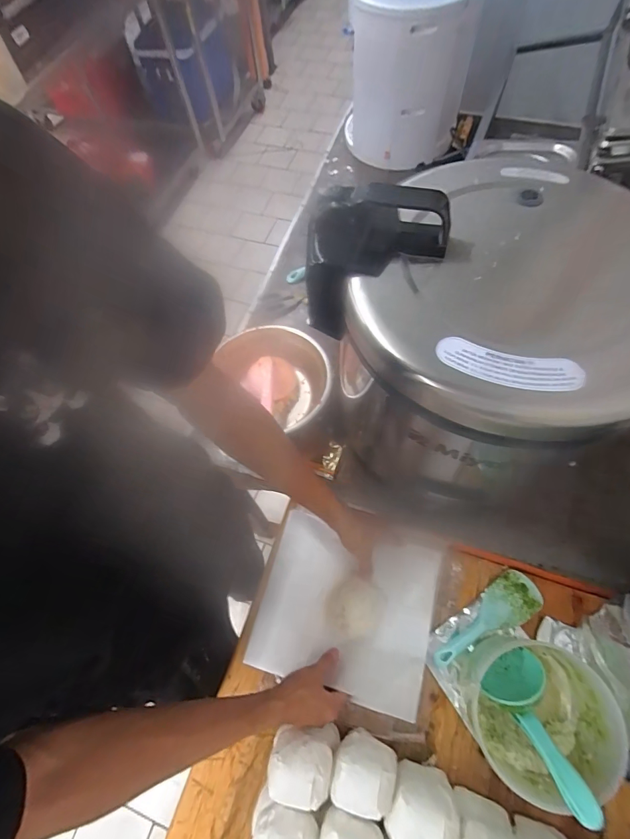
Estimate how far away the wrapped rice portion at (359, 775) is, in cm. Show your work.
Opposite edges: (363, 730), (363, 818)
True span ≈ 11.5 cm
Span in pixels = 818 - 730 = 88 px
Focal length ≈ 390 px
Depth = focal length · true span / span in pixels = 390 · 11.5 / 88 = 51.0 cm
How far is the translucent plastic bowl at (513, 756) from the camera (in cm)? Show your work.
Opposite edges: (546, 643), (546, 812)
True span ≈ 22.1 cm
Span in pixels = 812 - 643 = 169 px
Depth = focal length · true span / span in pixels = 390 · 22.1 / 169 = 51.0 cm
